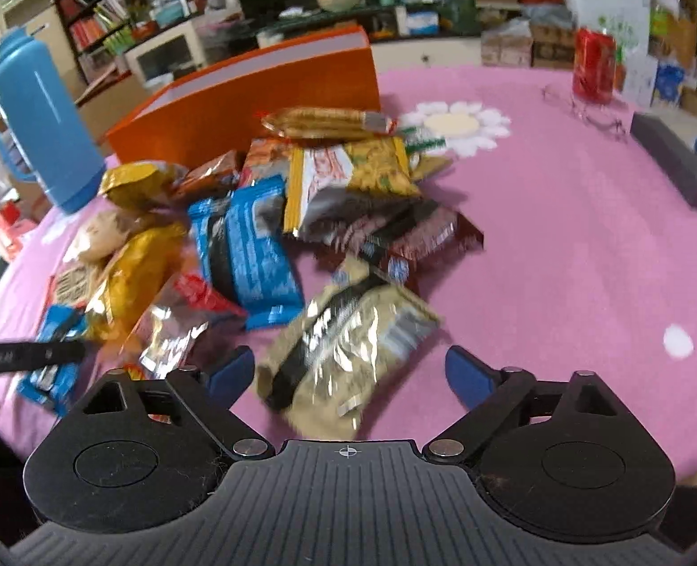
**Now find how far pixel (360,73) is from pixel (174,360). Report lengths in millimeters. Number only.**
248

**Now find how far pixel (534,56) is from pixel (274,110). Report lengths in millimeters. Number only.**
1594

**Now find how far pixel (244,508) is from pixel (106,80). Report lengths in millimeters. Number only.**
2122

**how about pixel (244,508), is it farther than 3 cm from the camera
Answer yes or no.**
yes

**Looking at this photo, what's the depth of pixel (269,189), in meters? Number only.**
0.200

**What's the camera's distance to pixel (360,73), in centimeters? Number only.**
23.5

